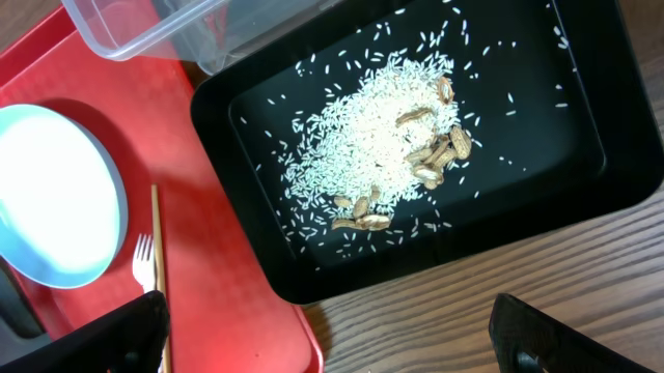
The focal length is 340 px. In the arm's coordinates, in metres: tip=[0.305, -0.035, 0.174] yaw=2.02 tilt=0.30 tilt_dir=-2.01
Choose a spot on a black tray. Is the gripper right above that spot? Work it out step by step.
Black tray: at (549, 104)
Where the gripper would land: (374, 186)
Error right in the image ≈ 0.119 m
Error up in the image ≈ 0.063 m
Image right, in the arm's axes = (cos(yaw), sin(yaw)) = (cos(2.02), sin(2.02)) = (-0.434, 0.901)
Image up, in the arm's axes = (-sin(yaw), cos(yaw)) = (-0.901, -0.434)
Move = error right × image right + error up × image up = 0.119 × (-0.434, 0.901) + 0.063 × (-0.901, -0.434) = (-0.108, 0.080) m
Target = tip + move = (0.305, -0.035) + (-0.108, 0.080) = (0.197, 0.045) m
Length of the move = √((-0.108)² + 0.080²) = 0.134 m
Lined up (within 0.02 m)? 0.134 ≥ 0.02, so no
